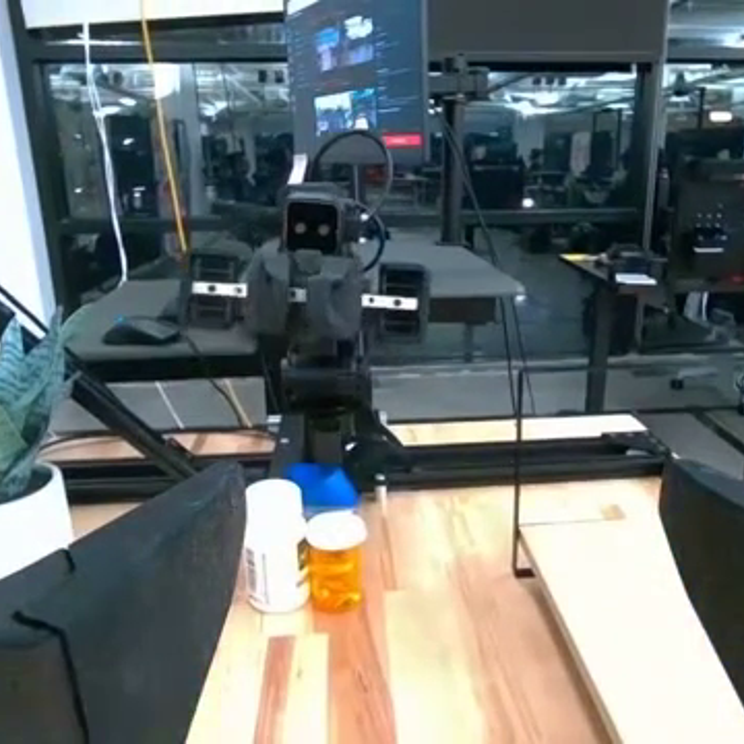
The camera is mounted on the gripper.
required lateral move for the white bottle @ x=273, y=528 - left
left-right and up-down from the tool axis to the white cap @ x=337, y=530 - left 59 millimetres and down 237 millimetres
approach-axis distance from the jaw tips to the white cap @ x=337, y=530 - 342 millimetres
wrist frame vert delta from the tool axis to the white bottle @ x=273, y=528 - down 230 millimetres
